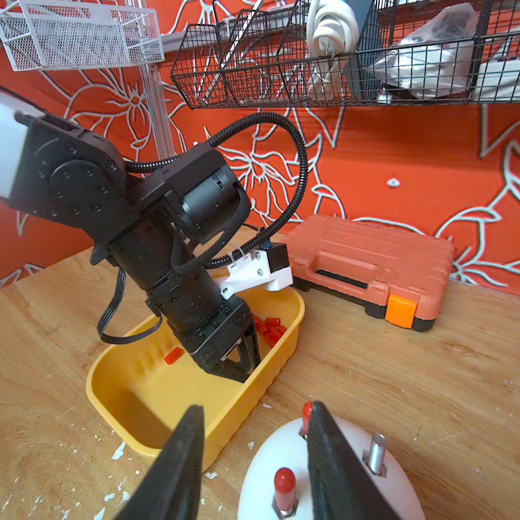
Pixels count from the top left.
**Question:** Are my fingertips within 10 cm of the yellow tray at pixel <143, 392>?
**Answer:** no

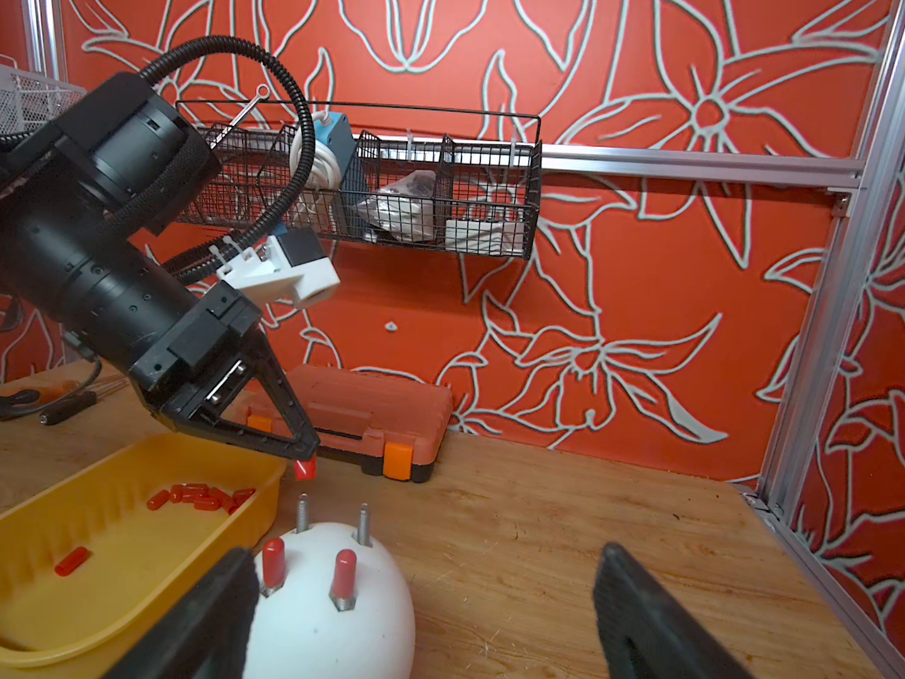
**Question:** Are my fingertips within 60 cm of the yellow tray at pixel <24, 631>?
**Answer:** yes

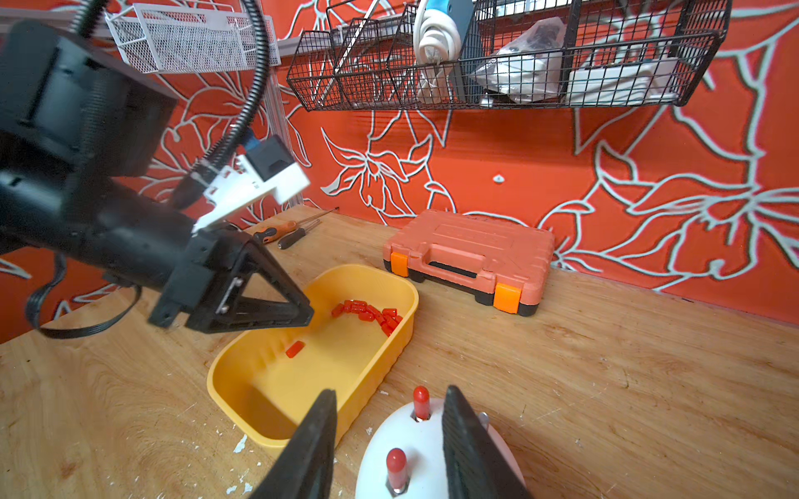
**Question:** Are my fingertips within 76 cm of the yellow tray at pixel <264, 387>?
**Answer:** yes

